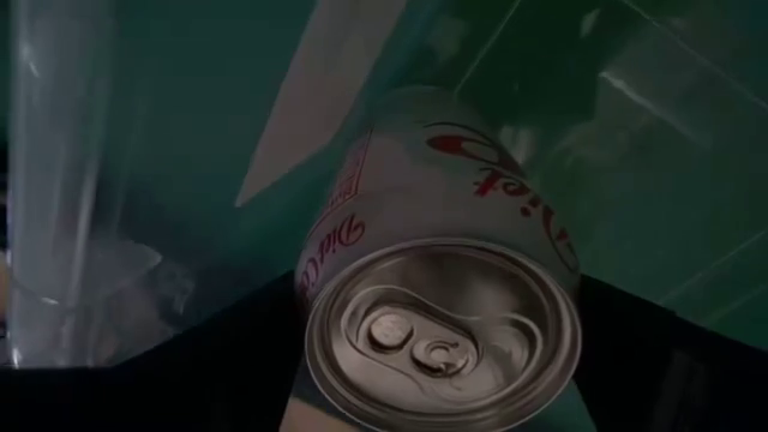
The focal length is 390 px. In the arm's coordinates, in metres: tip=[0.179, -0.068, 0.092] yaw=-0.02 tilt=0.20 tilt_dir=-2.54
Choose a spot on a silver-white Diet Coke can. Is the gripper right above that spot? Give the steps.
Silver-white Diet Coke can: pixel (438, 259)
Going straight down, the gripper lands at: (422, 287)
Offset right in the picture ≈ 0.005 m
Offset up in the picture ≈ 0.024 m
Picture right, in the arm's axes = (cos(yaw), sin(yaw)) = (cos(-0.02), sin(-0.02)) = (1.000, -0.020)
Picture up, in the arm's axes = (-sin(yaw), cos(yaw)) = (0.020, 1.000)
Move = offset right × picture right + offset up × picture up = 0.005 × (1.000, -0.020) + 0.024 × (0.020, 1.000) = (0.005, 0.024) m
Target = tip + move = (0.179, -0.068) + (0.005, 0.024) = (0.184, -0.044) m
Length of the move = √(0.005² + 0.024²) = 0.025 m
Lined up (within 0.02 m)? 0.025 ≥ 0.02, so no
